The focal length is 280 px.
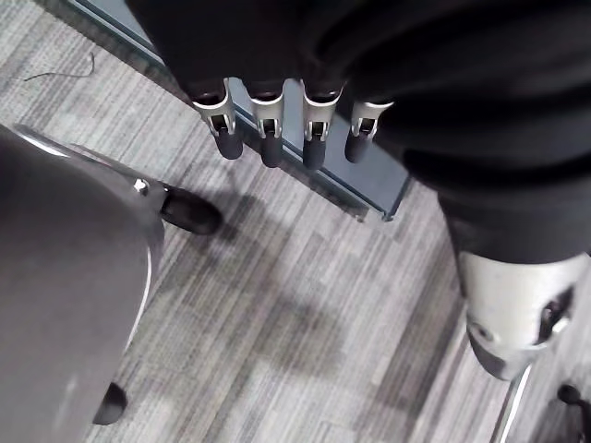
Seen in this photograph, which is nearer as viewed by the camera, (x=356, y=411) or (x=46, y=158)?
(x=46, y=158)

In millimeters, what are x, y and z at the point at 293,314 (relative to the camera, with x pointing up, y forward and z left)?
(-195, 646, 25)

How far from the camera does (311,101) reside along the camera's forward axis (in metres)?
0.123

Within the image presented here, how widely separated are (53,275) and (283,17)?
13.8cm

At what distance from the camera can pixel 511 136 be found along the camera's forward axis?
0.063 metres

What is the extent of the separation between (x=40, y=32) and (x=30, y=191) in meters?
0.609

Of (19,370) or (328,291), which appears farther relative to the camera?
(328,291)

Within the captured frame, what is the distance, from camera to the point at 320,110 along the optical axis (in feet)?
0.420

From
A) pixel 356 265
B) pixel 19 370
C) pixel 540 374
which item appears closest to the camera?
pixel 19 370

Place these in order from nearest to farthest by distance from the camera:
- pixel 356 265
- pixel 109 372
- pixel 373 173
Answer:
pixel 109 372, pixel 373 173, pixel 356 265

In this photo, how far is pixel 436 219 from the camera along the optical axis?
2.563 ft

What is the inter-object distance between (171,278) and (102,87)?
1.232ft

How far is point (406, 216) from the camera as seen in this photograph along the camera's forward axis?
0.746 m

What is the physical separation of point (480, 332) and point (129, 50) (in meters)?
0.688

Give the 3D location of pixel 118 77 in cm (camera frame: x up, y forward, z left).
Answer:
(28.3, 52.4, 34.5)

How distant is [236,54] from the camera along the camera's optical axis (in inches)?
3.01

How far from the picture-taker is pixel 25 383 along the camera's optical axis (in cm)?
12.1

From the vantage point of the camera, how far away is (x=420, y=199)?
29.95 inches

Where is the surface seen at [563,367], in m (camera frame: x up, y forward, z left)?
(-0.496, 1.002, -0.927)

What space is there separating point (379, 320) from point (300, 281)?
0.242 m

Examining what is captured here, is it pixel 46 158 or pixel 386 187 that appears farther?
pixel 386 187

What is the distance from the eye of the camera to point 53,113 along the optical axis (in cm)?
49.3

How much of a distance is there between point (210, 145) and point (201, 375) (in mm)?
475
